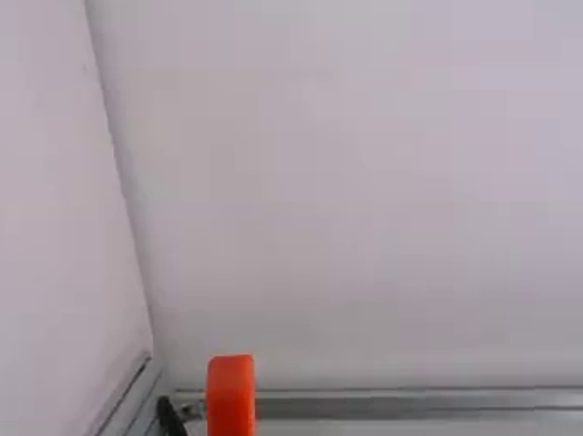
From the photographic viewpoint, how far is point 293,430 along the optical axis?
0.985 meters

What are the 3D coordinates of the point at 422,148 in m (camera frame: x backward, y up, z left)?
(-0.863, 0.088, -0.165)

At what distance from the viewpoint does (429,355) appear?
0.949 meters

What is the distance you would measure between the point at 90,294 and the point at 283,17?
42.2cm

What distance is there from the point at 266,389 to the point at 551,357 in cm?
41.0

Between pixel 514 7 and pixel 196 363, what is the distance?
654mm

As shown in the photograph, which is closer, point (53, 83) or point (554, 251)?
point (53, 83)

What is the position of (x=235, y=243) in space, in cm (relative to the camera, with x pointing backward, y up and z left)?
(-94.2, -3.7, 8.0)

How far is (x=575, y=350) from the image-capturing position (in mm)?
915

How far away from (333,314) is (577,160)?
0.375 m

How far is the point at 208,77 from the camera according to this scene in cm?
87.8

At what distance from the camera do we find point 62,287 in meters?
0.750

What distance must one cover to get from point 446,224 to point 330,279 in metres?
0.174

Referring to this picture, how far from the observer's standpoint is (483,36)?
0.813 meters

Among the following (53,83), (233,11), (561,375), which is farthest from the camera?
(561,375)

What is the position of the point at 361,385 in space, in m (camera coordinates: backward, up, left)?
(-0.980, -0.250, -0.103)

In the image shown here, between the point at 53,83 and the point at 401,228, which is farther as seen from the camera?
the point at 401,228

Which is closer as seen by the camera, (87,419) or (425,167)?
(87,419)

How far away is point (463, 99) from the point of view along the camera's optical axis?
2.751 ft

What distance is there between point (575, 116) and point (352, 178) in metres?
0.277

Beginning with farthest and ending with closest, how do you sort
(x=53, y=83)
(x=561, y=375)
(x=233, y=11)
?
(x=561, y=375)
(x=233, y=11)
(x=53, y=83)

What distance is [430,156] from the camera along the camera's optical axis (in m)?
0.866

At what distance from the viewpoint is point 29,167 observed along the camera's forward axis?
27.77 inches
